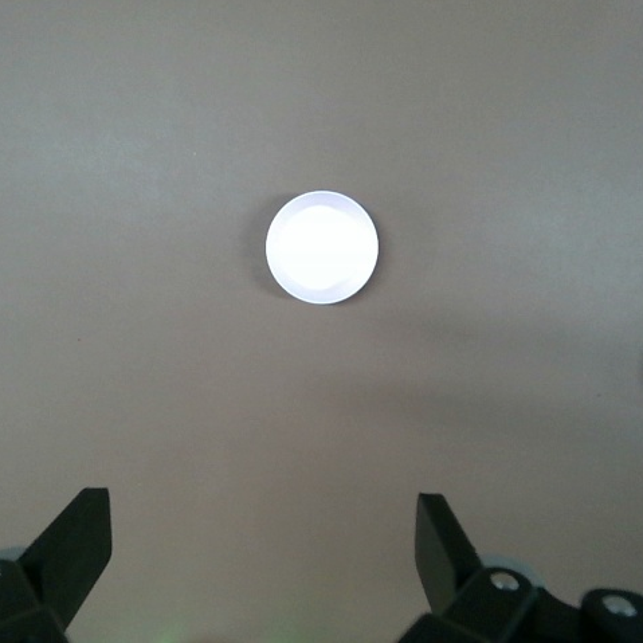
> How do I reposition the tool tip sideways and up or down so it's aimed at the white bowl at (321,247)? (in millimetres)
right 37 mm / up 113 mm
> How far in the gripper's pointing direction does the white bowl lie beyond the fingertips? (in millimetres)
431 mm
